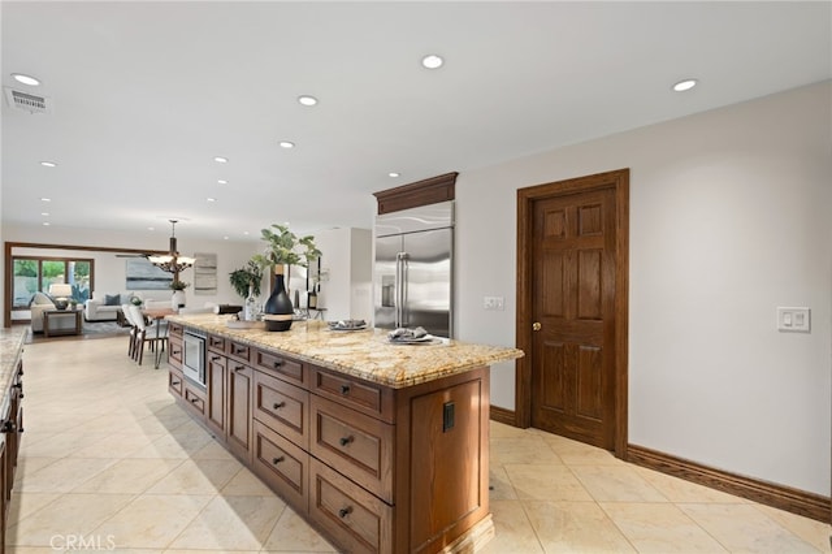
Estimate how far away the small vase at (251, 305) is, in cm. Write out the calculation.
Edge pixels: (249, 286), (251, 320)
Physical size: about 27.8 cm
Size in pixels = sqrt((251 - 249)^2 + (320 - 286)^2) = 34 px
Focal length: about 390 px
Distance from the camera = focal length * physical size / size in pixels = 390 * 27.8 / 34 = 318.9 cm
